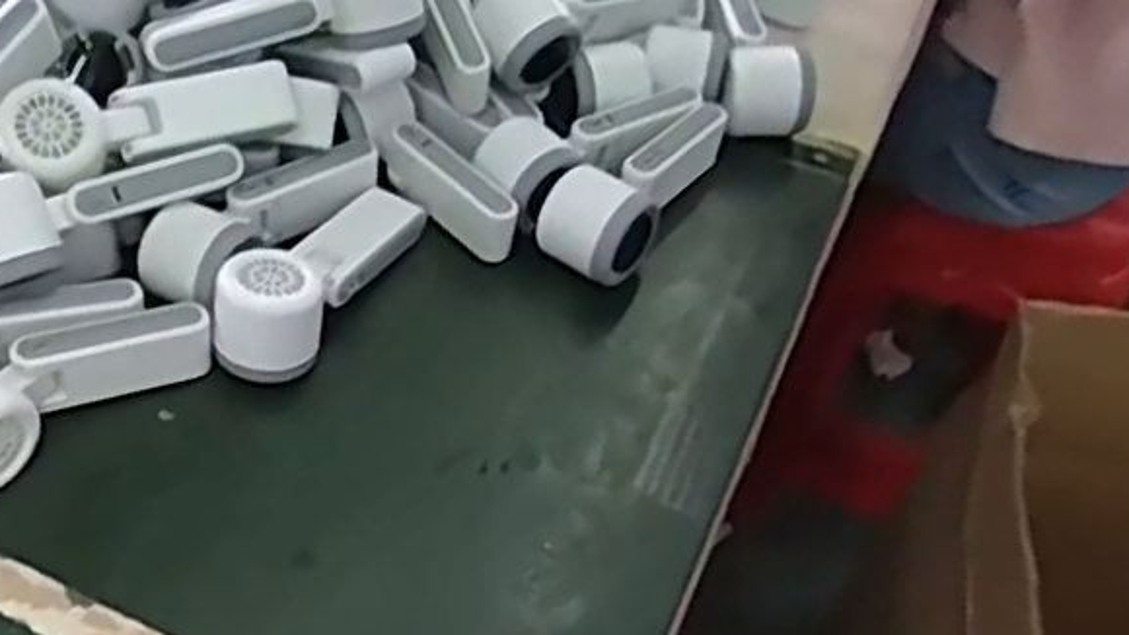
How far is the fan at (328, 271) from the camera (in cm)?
66.4
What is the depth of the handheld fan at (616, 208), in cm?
72.5
